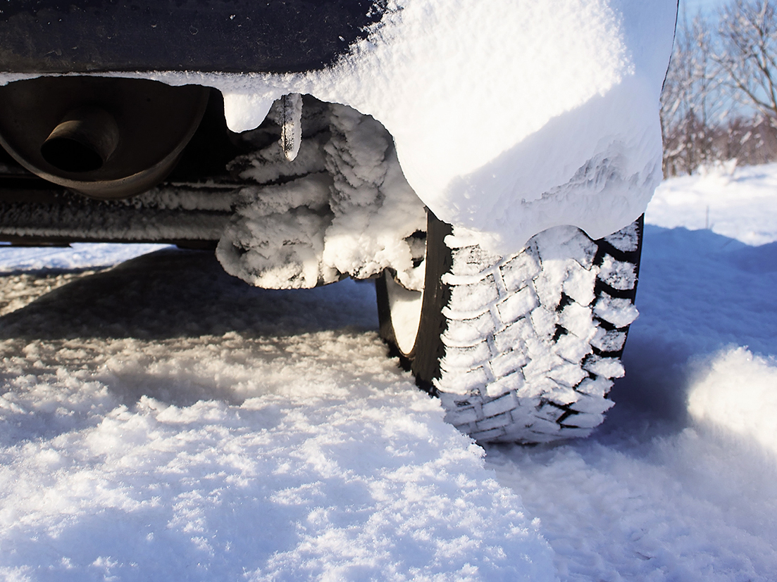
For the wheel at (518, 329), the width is 22 centimetres.
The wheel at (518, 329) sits 93 centimetres from the camera.
